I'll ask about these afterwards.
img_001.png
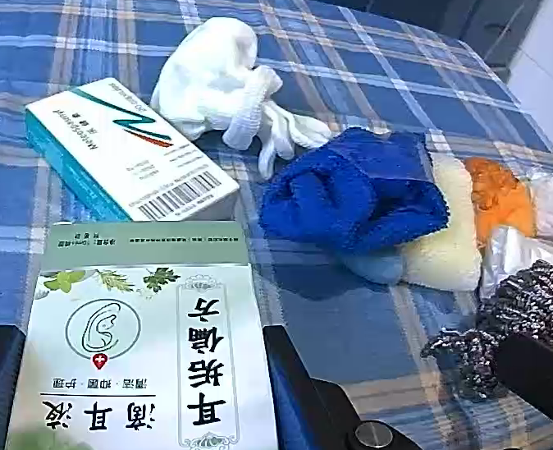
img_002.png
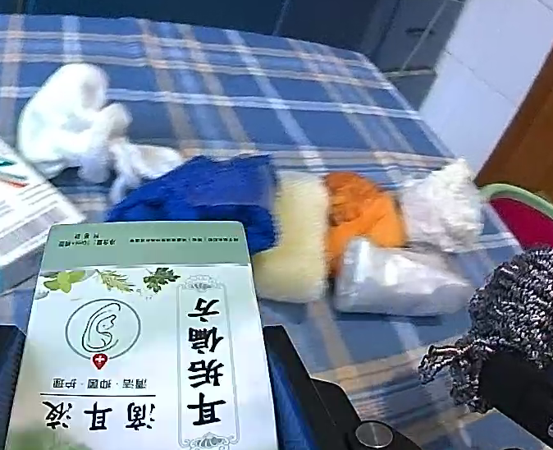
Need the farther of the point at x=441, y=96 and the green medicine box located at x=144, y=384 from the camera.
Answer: Looks like the point at x=441, y=96.
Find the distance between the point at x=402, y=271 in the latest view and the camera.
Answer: I'd estimate 251 mm.
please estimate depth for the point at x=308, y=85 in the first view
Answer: Its depth is about 317 mm.
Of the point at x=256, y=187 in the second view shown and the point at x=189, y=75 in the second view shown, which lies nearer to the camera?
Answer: the point at x=256, y=187 in the second view shown
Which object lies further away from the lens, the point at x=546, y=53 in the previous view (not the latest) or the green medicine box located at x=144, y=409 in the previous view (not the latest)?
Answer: The point at x=546, y=53 in the previous view (not the latest) lies farther out.
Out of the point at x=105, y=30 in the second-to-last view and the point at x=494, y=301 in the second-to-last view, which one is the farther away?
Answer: Probably the point at x=105, y=30 in the second-to-last view.
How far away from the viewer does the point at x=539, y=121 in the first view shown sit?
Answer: Maybe 1359 mm.
